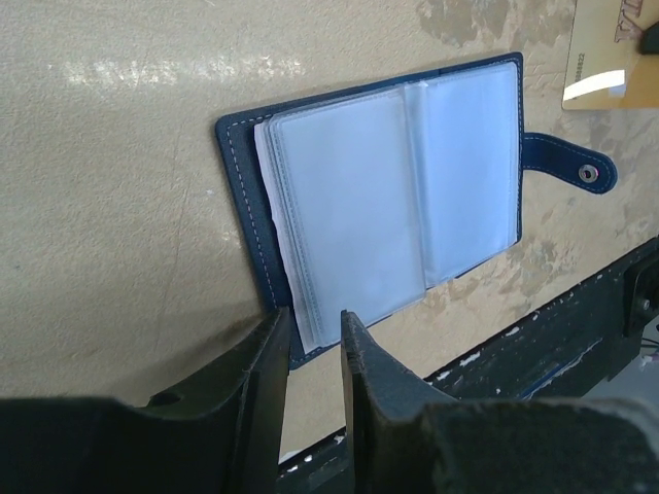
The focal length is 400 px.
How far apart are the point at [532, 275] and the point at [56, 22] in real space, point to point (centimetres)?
27.4 centimetres
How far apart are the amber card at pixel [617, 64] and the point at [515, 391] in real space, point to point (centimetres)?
21.9 centimetres
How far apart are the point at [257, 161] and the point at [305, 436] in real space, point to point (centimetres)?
13.0 centimetres
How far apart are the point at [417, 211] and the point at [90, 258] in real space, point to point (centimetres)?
12.6 centimetres
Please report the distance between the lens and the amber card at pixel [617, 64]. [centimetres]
22.9 centimetres
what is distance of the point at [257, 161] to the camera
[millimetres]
137 millimetres
